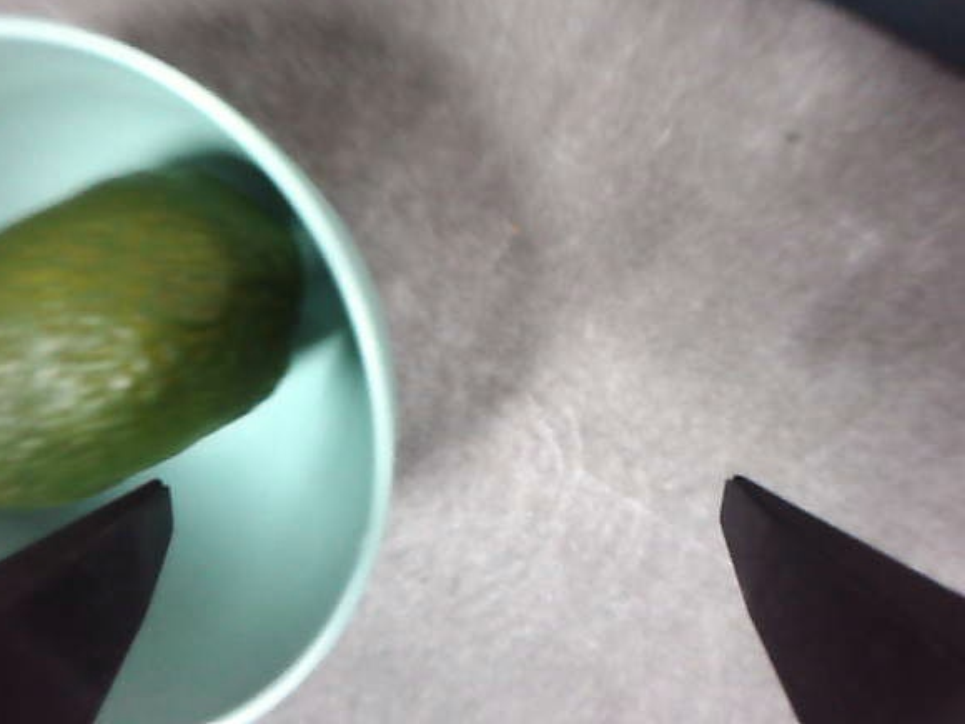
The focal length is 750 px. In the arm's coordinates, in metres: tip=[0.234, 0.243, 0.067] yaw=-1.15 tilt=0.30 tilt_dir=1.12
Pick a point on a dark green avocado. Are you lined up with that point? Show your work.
Dark green avocado: pixel (100, 357)
Going straight down, the gripper lands at: (489, 425)
Error right in the picture ≈ -0.056 m
Error up in the picture ≈ 0.023 m
Picture right, in the arm's axes = (cos(yaw), sin(yaw)) = (cos(-1.15), sin(-1.15)) = (0.408, -0.913)
Picture up, in the arm's axes = (-sin(yaw), cos(yaw)) = (0.913, 0.408)
Move = error right × picture right + error up × picture up = -0.056 × (0.408, -0.913) + 0.023 × (0.913, 0.408) = (-0.002, 0.061) m
New position = tip + move = (0.234, 0.243) + (-0.002, 0.061) = (0.232, 0.304) m
Distance to move = √((-0.002)² + 0.061²) = 0.061 m
Lined up (within 0.02 m)? 0.061 ≥ 0.02, so no
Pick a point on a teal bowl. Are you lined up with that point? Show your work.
Teal bowl: pixel (370, 376)
Going straight down, the gripper lands at: (489, 425)
Error right in the picture ≈ -0.011 m
Error up in the picture ≈ 0.022 m
Picture right, in the arm's axes = (cos(yaw), sin(yaw)) = (cos(-1.15), sin(-1.15)) = (0.408, -0.913)
Picture up, in the arm's axes = (-sin(yaw), cos(yaw)) = (0.913, 0.408)
Move = error right × picture right + error up × picture up = -0.011 × (0.408, -0.913) + 0.022 × (0.913, 0.408) = (0.016, 0.019) m
New position = tip + move = (0.234, 0.243) + (0.016, 0.019) = (0.250, 0.262) m
Distance to move = √(0.016² + 0.019²) = 0.025 m
Lined up (within 0.02 m)? 0.025 ≥ 0.02, so no
